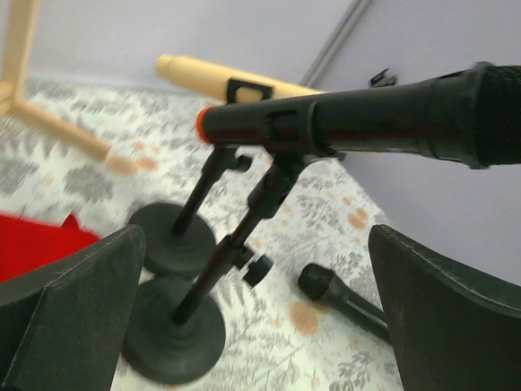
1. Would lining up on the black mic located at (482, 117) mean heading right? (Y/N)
Y.
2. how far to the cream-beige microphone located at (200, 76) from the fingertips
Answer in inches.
9.6 inches.
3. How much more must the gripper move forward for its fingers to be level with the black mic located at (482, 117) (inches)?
1.7 inches.
